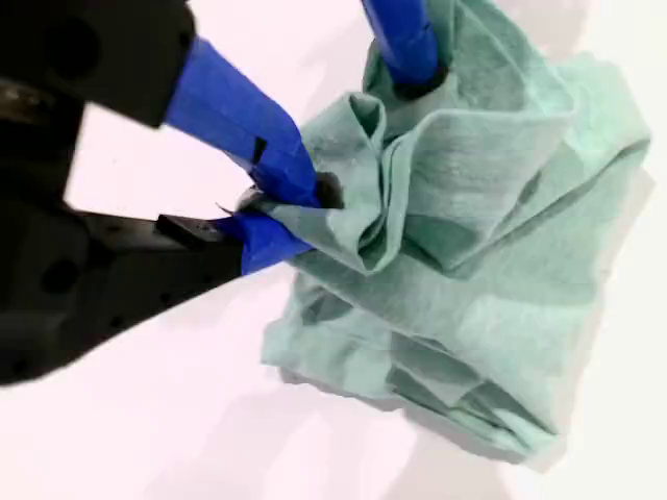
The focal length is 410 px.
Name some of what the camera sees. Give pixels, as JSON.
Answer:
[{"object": "white desk", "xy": [157, 439]}, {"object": "tshirt", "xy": [490, 293]}]

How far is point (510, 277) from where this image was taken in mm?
125

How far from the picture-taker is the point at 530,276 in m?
0.12

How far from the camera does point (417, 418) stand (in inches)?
5.78
